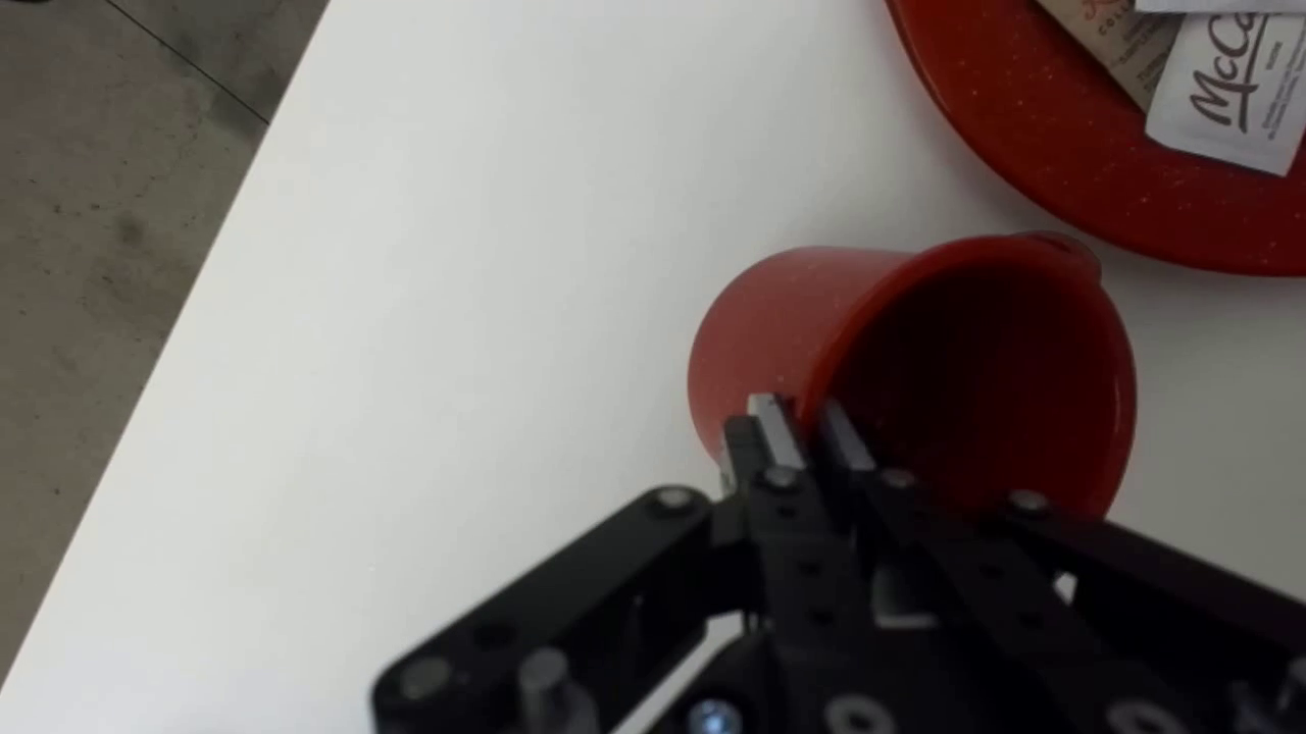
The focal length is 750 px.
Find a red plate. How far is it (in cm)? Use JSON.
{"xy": [1199, 212], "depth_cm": 22.3}
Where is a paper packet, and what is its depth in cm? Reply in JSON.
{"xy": [1226, 115], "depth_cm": 21.8}
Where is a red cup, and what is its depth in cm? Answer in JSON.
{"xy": [959, 337], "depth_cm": 22.9}
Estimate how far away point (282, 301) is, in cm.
30.2
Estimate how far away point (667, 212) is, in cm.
27.3
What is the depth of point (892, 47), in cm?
24.9
